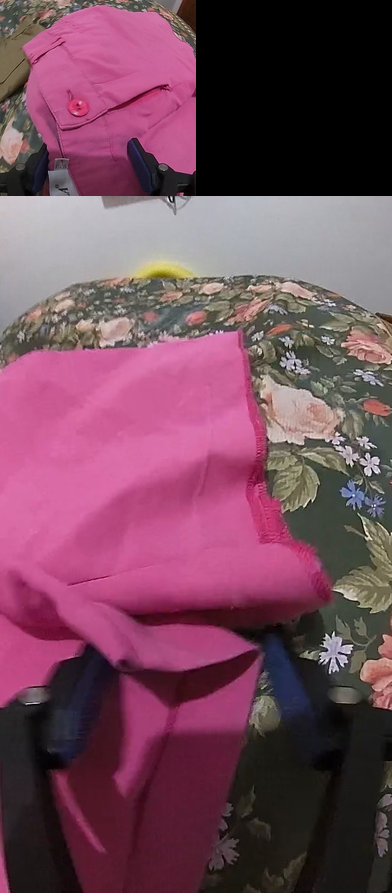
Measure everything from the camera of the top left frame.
width across the pink button near (77, 108)	0.7 inches.
range to the pink button near (77, 108)	4.1 inches.
